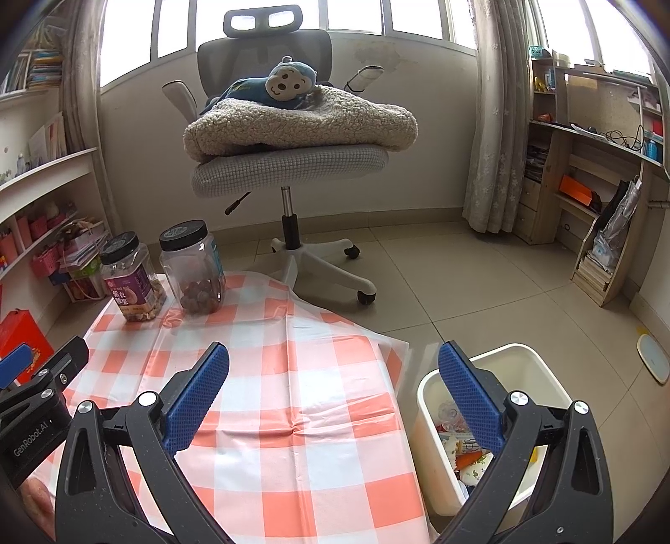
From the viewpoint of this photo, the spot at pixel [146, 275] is 412 millimeters away.
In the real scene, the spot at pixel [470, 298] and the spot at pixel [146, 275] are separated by 977 millimeters, point to point.
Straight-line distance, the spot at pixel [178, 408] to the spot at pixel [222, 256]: 1261 millimeters.
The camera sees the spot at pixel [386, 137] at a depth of 545 millimeters.
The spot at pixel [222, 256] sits 1206 millimeters from the camera.
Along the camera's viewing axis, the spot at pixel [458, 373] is 84 millimeters out.
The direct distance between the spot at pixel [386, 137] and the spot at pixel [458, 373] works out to 590 millimeters.
